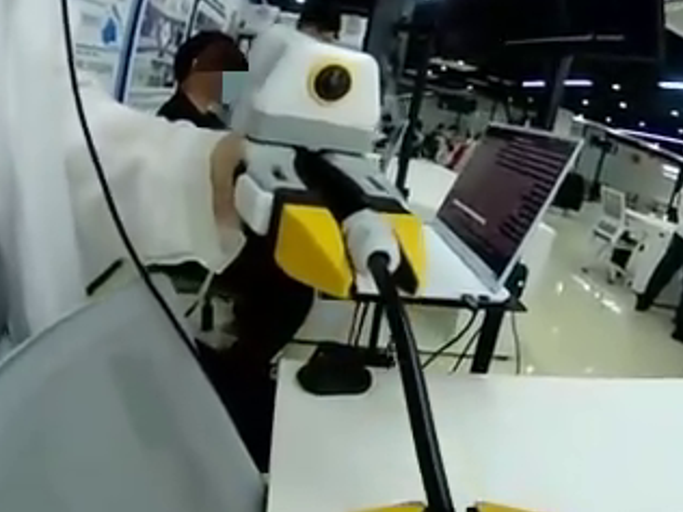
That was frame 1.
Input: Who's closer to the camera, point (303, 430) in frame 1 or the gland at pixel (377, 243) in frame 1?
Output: the gland at pixel (377, 243) in frame 1
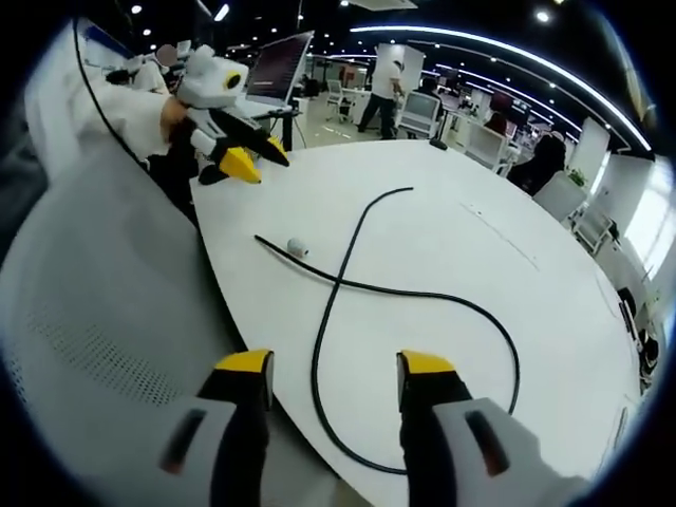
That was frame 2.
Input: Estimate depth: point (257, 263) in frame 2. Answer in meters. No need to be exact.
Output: around 0.3m
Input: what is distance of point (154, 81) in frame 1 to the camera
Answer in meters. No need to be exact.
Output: around 2.5m
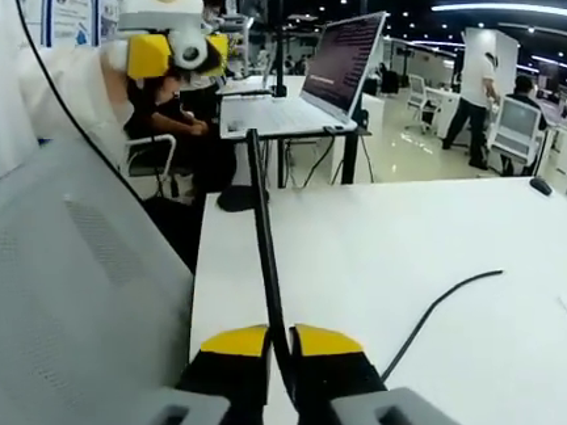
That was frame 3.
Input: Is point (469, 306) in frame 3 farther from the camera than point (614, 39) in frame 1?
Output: no
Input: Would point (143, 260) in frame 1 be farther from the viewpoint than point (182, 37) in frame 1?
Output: no
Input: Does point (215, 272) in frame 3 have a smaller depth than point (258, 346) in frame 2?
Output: no
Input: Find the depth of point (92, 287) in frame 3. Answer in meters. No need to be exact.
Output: around 0.2m
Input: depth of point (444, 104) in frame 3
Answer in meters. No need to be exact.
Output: around 3.4m
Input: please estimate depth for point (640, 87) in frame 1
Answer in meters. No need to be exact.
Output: around 4.5m
